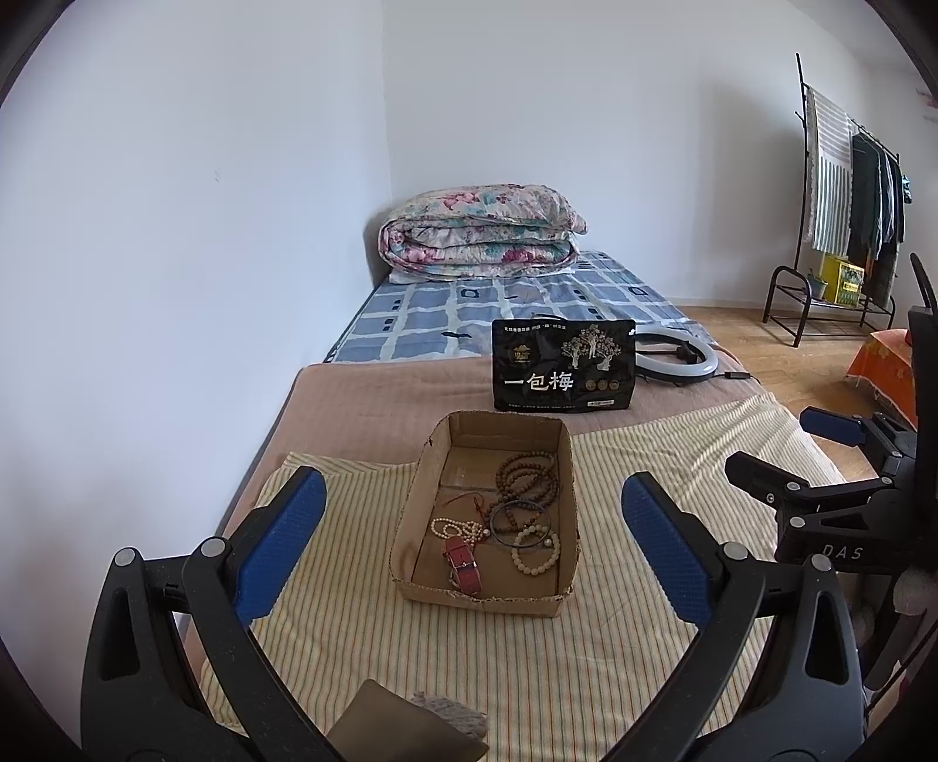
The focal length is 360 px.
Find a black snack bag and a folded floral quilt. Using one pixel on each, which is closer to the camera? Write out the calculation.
Black snack bag: pixel (562, 366), depth ≈ 56.3 cm
Folded floral quilt: pixel (481, 232), depth ≈ 120.5 cm
Compare the depths: 56.3 < 120.5
Closer: black snack bag
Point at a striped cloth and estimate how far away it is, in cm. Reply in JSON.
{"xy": [527, 673], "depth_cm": 24.3}
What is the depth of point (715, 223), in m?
1.58
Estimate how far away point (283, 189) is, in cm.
59.3
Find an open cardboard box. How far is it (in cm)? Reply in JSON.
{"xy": [410, 521], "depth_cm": 35.8}
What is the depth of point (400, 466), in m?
0.48
